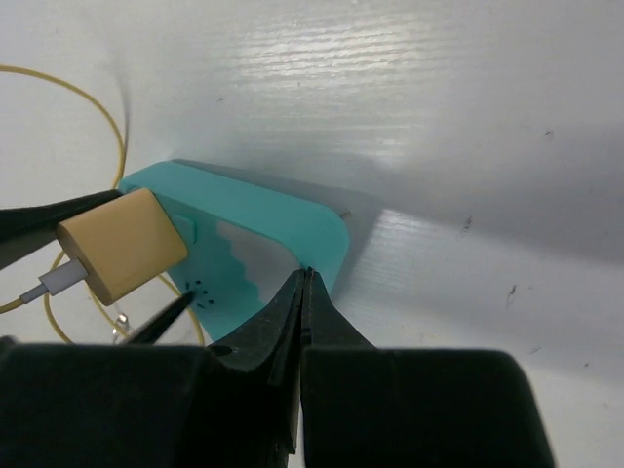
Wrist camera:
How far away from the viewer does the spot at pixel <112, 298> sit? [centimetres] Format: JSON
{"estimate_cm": 16.7}
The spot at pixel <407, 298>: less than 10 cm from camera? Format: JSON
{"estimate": false}
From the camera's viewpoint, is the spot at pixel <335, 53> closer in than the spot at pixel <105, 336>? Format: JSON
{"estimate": true}
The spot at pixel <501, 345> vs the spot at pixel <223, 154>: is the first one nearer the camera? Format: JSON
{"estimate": true}
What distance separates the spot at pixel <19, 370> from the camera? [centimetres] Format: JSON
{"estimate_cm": 3.3}
